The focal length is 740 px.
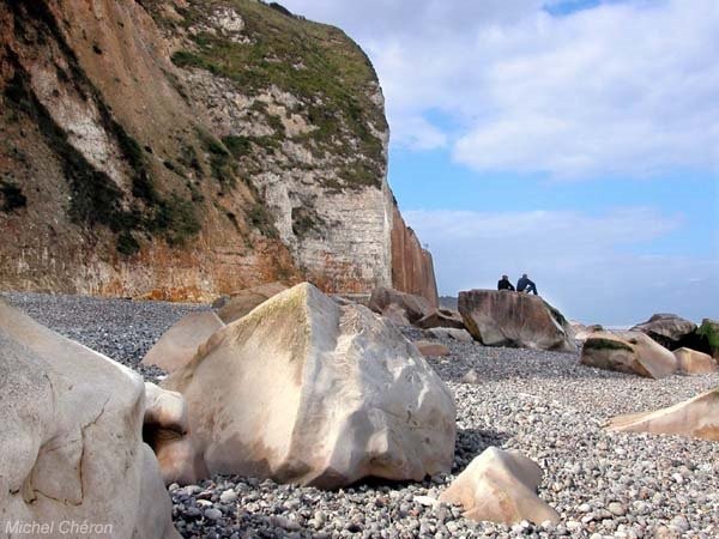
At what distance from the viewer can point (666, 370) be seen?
480 inches

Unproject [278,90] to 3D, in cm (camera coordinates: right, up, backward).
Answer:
(-385, 853, -3519)

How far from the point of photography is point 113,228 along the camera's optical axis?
882 inches

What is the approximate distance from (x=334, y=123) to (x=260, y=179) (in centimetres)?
649

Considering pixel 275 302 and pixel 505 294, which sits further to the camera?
pixel 505 294

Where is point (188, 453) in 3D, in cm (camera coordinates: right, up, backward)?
(-90, -97, -389)

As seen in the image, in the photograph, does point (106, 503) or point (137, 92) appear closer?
point (106, 503)

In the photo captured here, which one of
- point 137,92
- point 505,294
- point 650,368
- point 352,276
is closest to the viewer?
point 650,368

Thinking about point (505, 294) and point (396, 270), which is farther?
point (396, 270)

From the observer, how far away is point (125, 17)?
2745 centimetres

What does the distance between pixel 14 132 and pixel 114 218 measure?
145 inches

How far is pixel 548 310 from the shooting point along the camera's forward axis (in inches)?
603

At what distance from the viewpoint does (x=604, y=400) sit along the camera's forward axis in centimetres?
819

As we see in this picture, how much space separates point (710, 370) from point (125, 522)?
43.9ft

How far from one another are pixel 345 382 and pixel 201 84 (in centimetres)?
3118

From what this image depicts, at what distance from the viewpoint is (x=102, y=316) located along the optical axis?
13023 mm

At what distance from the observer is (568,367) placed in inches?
452

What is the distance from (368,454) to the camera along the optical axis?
4.09 metres

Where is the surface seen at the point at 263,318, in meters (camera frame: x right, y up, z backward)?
(-0.62, -0.31, -4.74)

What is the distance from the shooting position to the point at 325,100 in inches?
1439

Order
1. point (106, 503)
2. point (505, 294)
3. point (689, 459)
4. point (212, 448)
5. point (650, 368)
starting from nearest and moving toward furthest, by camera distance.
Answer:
point (106, 503)
point (212, 448)
point (689, 459)
point (650, 368)
point (505, 294)

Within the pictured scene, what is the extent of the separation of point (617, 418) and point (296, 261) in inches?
954

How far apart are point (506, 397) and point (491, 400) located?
384 mm
